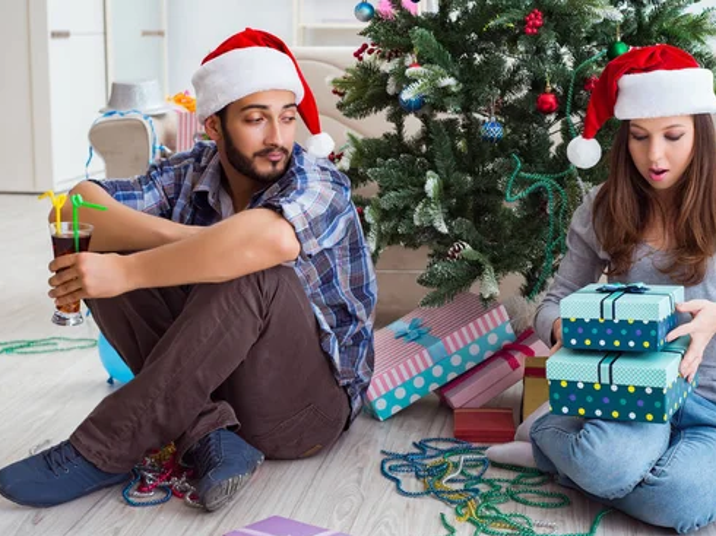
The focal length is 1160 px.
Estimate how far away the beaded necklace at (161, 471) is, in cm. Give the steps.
Edge pixels: (121, 494), (197, 494)
Real size ~ 14.1 cm
Size in pixels = 197 - 121 = 76 px
Distance = focal length * real size / size in pixels = 1160 * 14.1 / 76 = 215.2 cm
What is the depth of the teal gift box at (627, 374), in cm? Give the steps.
Edge pixels: (548, 397), (693, 384)
Real size ~ 24.8 cm
Size in pixels = sqrt((693 - 548)**2 + (397 - 384)**2) = 146 px
Distance = focal length * real size / size in pixels = 1160 * 24.8 / 146 = 197.0 cm
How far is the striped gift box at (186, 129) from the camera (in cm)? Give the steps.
Edge pixels: (187, 111), (184, 151)
Real size ~ 13.4 cm
Size in pixels = sqrt((187 - 184)**2 + (151 - 111)**2) = 40 px
Distance = focal length * real size / size in pixels = 1160 * 13.4 / 40 = 388.6 cm
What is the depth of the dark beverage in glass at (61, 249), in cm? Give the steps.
Edge pixels: (70, 222), (70, 326)
Real size ~ 18.0 cm
Size in pixels = 326 - 222 = 104 px
Distance = focal length * real size / size in pixels = 1160 * 18.0 / 104 = 200.8 cm
